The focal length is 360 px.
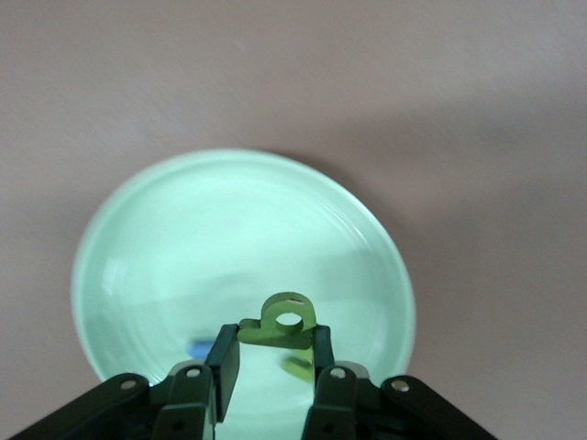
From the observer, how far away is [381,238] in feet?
0.633

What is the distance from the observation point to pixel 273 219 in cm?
21.5

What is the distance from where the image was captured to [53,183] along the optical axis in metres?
0.224

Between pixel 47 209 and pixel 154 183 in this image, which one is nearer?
pixel 154 183

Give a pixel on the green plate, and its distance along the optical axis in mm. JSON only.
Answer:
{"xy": [165, 238], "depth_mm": 221}

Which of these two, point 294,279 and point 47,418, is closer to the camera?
point 47,418

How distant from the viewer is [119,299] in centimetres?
22.8

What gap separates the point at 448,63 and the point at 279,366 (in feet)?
0.699

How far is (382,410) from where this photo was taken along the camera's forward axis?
0.348 feet

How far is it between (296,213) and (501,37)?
0.485 feet

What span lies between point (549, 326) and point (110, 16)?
32.9 cm

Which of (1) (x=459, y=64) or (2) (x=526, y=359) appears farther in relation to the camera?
(2) (x=526, y=359)

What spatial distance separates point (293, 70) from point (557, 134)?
155 mm

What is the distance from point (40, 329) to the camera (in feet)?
0.821

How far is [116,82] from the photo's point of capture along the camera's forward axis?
20.7 centimetres

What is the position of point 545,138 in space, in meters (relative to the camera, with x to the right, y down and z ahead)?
(0.143, -0.049, 0.202)

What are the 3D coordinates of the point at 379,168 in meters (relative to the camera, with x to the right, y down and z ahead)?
(0.049, -0.033, 0.211)

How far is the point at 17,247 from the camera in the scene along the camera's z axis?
236mm
